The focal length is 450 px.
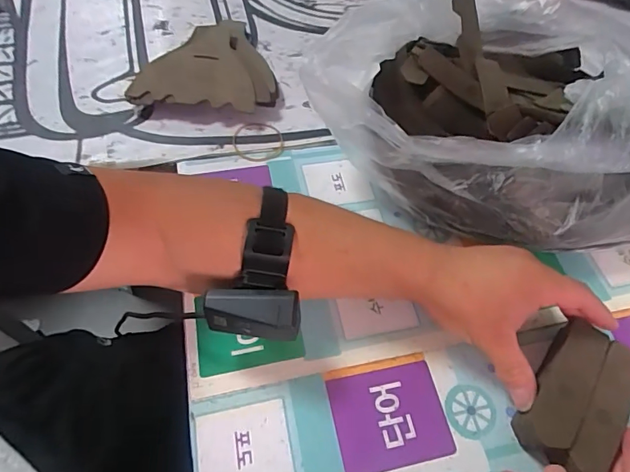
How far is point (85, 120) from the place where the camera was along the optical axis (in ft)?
1.767

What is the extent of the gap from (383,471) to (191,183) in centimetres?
26.6

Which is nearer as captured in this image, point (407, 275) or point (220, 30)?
point (407, 275)

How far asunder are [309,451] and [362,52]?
0.343m

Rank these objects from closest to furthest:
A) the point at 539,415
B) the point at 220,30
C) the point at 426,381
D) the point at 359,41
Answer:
the point at 539,415 → the point at 426,381 → the point at 359,41 → the point at 220,30

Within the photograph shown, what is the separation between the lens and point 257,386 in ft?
1.205

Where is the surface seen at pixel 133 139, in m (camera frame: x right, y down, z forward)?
(-0.204, -0.109, 0.516)

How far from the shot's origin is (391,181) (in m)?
0.434

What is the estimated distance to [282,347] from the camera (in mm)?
385

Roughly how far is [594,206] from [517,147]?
0.305 ft

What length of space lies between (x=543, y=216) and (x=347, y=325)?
0.655 feet

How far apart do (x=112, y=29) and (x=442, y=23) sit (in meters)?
0.464

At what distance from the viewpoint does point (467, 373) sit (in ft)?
1.239

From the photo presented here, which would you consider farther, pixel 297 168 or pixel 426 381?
pixel 297 168

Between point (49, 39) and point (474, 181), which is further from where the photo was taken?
point (49, 39)

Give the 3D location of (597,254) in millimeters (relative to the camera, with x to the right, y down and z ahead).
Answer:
(278, 18, 439)

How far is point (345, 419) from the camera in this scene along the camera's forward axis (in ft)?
1.174

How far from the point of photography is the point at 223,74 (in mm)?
540

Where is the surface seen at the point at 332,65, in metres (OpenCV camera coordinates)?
(0.016, -0.162, 0.427)

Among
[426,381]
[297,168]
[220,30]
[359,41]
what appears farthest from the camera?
[220,30]

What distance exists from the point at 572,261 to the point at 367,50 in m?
0.282

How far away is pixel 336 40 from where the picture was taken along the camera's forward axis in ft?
1.344

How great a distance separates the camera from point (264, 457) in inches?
13.44
